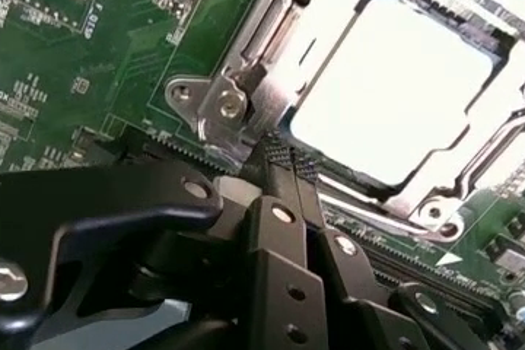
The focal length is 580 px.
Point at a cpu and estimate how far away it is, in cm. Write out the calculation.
Position in the image: (394, 88)
Opposite edges: (349, 167), (441, 25)
Apparent size = sqrt((441 - 349)^2 + (167 - 25)^2) = 169 px
Real size: about 4.3 cm
Distance = focal length * real size / apparent size = 580 * 4.3 / 169 = 14.8 cm
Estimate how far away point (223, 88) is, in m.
0.15
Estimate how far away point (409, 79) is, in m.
0.15
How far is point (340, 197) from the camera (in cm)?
17.4
